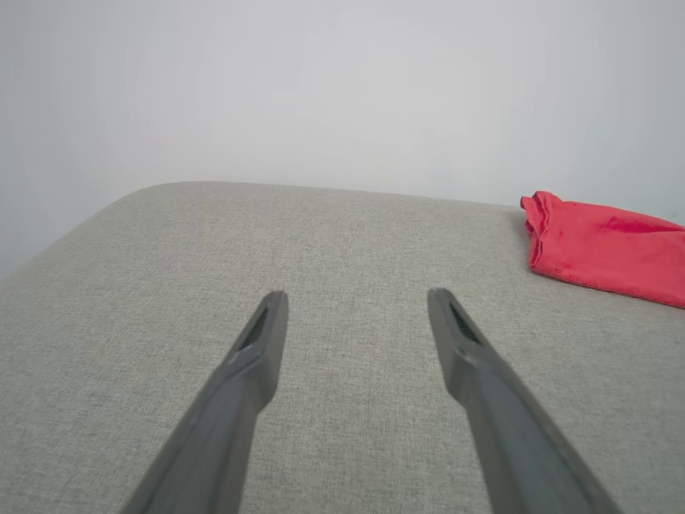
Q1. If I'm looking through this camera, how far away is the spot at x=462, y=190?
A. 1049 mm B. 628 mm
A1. B. 628 mm

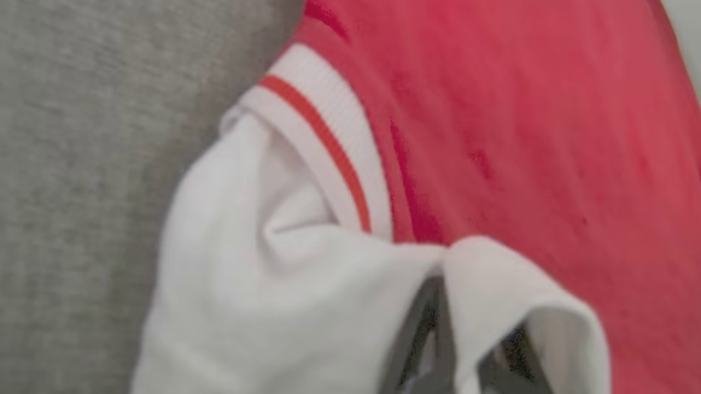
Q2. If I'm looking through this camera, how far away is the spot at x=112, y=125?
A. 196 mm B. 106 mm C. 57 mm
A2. B. 106 mm

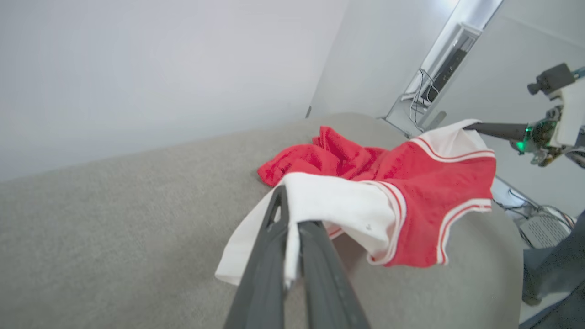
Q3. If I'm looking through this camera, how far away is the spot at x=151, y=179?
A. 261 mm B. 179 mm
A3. A. 261 mm

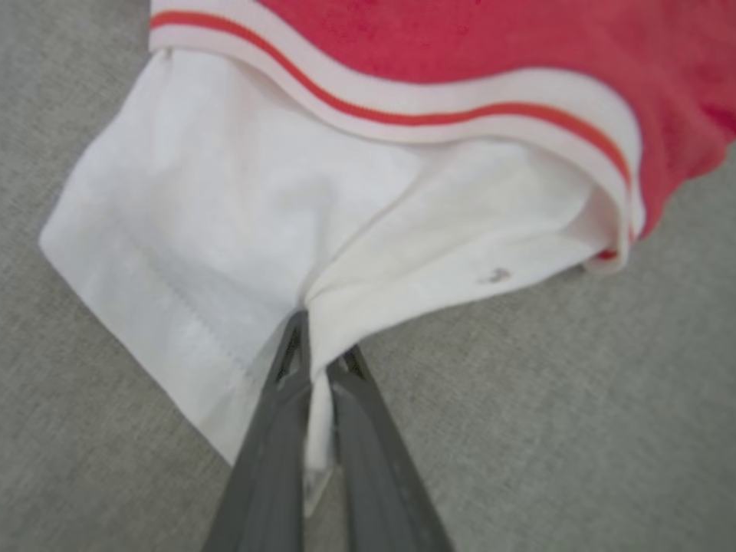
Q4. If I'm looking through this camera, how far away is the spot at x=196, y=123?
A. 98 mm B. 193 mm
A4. A. 98 mm

